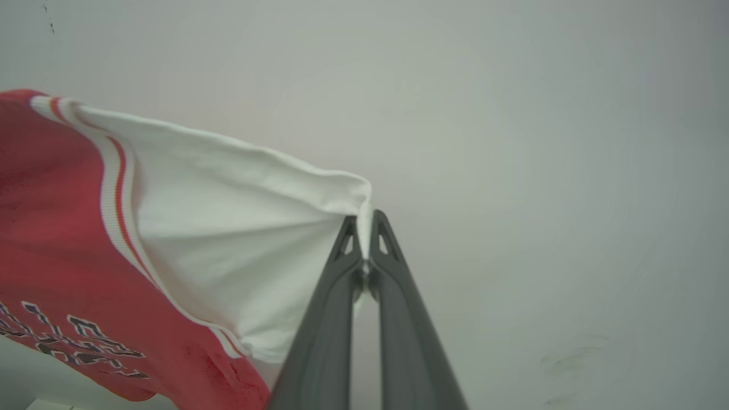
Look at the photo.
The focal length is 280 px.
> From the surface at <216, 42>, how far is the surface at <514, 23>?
roughly 24.2 centimetres
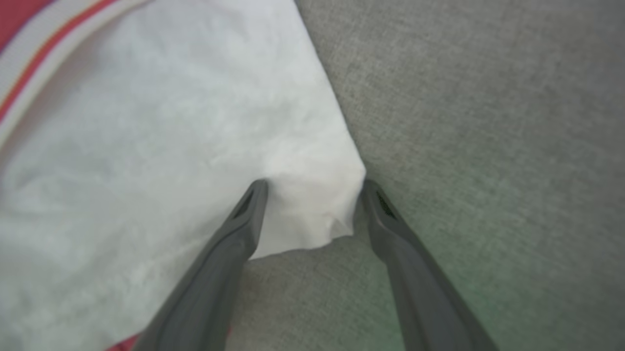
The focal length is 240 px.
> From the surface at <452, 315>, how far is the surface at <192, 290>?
roughly 6.5 centimetres
